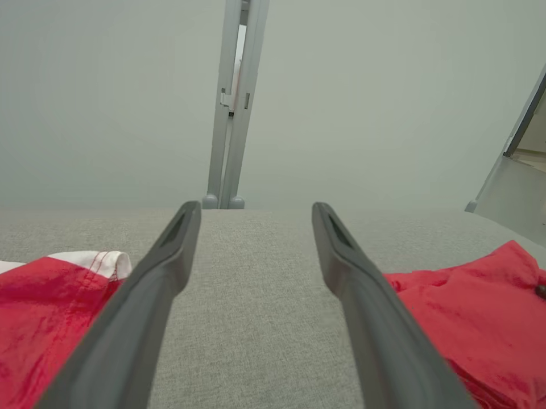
1. Depth-wise, how much farther is the surface at (115, 48) than the surface at (34, 376)?
[a] 67.4 centimetres
[b] 33.9 centimetres
b
2. What distance separates the pale metal post at (231, 113) from the camera?
[a] 63.8 centimetres
[b] 94.2 centimetres
a
3. camera to the surface at (238, 267) distance pls
[a] 29.1 centimetres
[b] 18.4 centimetres
a
